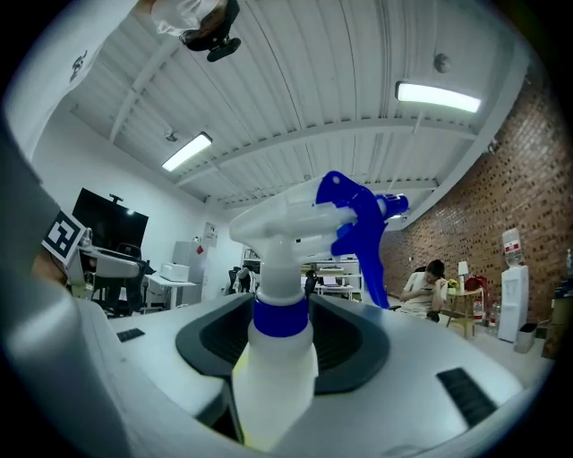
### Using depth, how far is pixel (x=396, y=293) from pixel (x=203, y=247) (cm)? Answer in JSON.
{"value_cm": 587.4}

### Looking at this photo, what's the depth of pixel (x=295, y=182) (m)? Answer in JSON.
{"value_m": 2.696}

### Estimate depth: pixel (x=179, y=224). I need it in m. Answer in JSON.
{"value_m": 2.566}

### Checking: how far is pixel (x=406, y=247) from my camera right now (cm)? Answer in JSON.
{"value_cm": 330.0}

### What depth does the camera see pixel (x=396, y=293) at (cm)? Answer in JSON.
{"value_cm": 351.6}

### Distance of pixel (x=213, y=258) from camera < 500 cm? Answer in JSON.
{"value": true}

